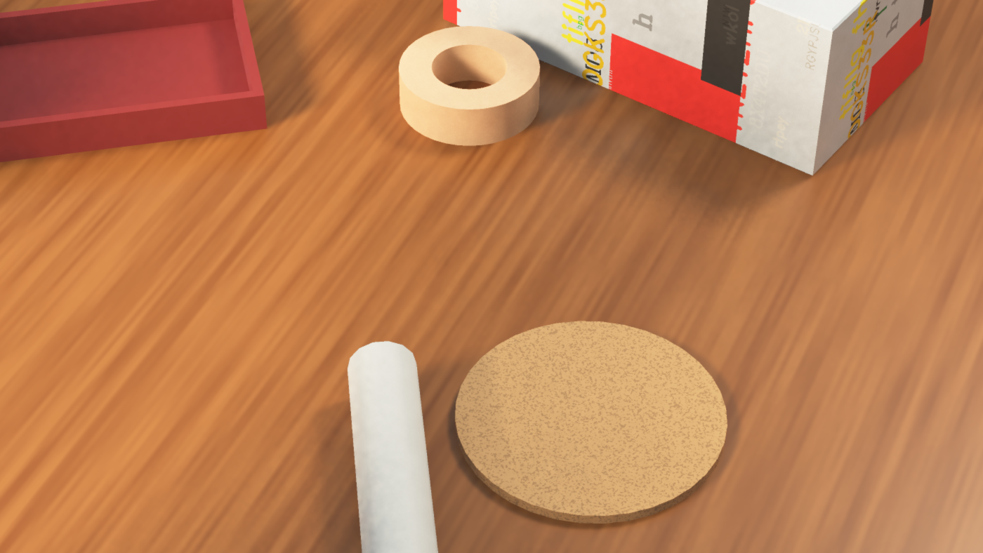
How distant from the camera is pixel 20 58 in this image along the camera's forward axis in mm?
916

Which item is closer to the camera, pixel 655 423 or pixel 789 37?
pixel 655 423

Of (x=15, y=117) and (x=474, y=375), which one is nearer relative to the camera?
(x=474, y=375)

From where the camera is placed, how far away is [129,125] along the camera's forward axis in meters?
0.868

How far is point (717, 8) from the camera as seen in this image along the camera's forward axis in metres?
0.843

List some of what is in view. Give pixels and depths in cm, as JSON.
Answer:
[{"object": "coaster", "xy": [590, 422], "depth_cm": 75.2}]

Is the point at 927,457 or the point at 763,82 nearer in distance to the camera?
the point at 927,457

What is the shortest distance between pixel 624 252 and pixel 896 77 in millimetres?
162

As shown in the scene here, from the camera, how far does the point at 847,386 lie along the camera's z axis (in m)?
0.772

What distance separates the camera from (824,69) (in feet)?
2.714

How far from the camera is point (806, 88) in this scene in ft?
2.750

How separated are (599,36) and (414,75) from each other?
8.1 cm

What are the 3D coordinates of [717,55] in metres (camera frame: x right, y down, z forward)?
(0.092, -0.090, 0.857)

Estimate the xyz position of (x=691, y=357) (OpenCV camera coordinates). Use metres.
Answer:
(0.074, 0.030, 0.777)

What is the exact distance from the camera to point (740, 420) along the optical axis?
0.758 metres

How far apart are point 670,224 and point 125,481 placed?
24.4cm

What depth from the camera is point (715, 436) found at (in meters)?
0.746

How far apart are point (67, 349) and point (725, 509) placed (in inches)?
9.93
